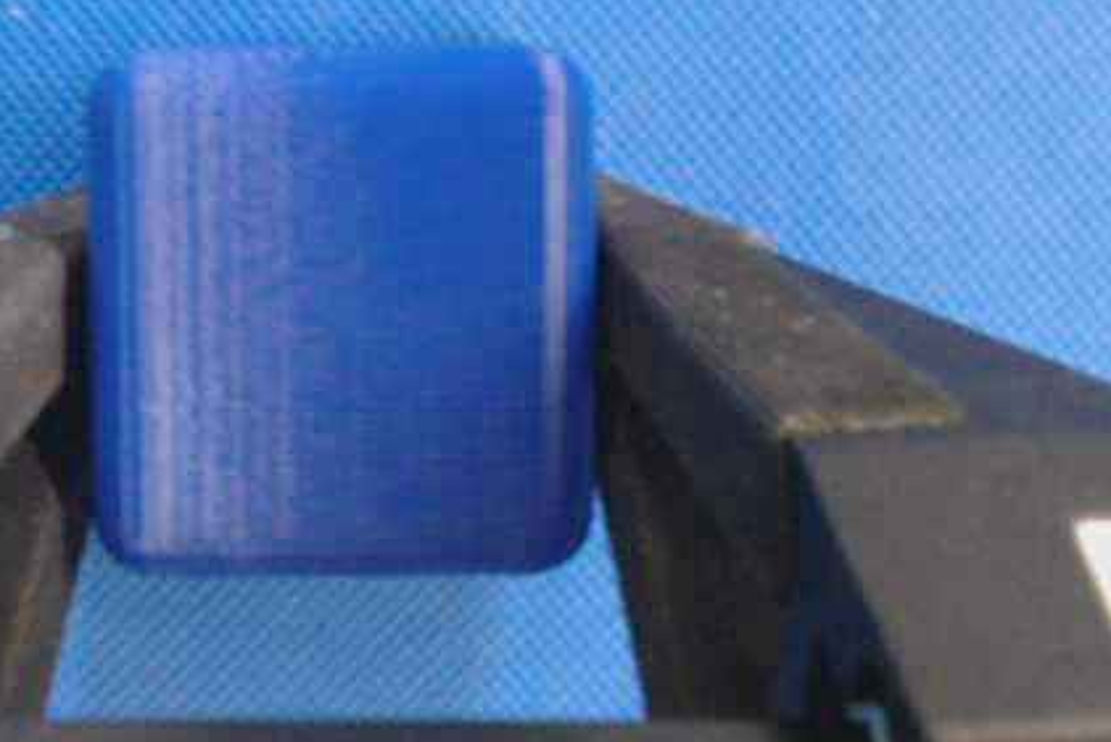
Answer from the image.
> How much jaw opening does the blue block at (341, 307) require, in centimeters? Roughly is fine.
About 4 cm
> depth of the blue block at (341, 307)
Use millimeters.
About 129 mm
